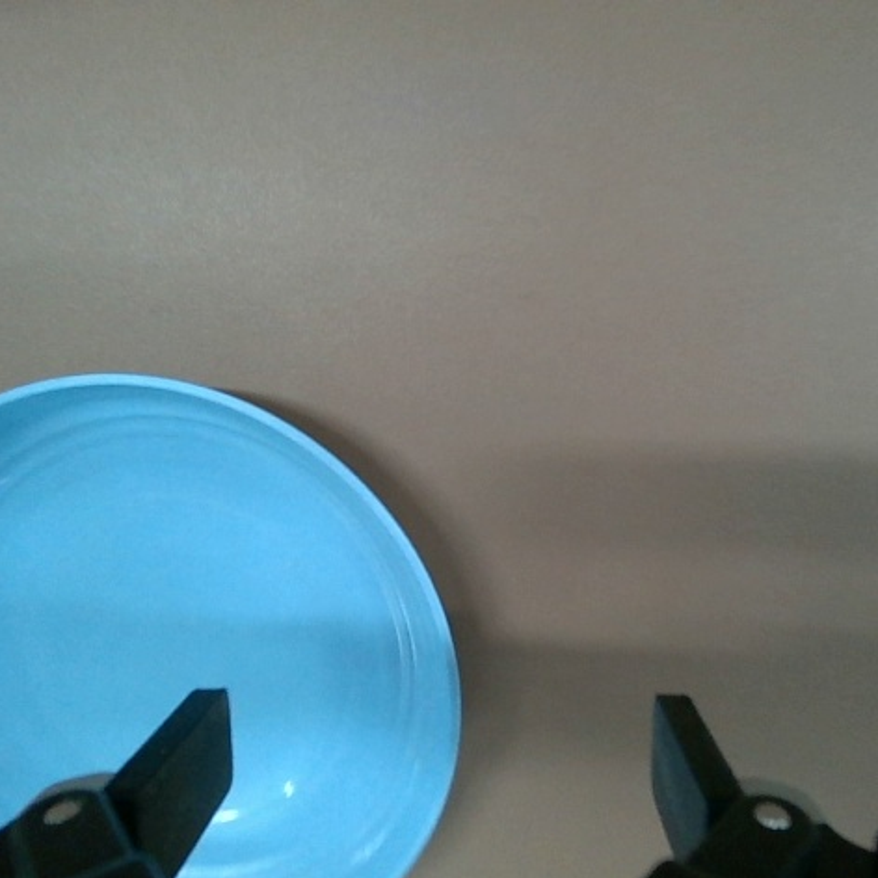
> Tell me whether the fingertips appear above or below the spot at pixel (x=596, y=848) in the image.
above
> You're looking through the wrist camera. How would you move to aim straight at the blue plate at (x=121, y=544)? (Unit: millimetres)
112 millimeters left, 20 millimeters up
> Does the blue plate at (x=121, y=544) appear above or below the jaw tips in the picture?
above
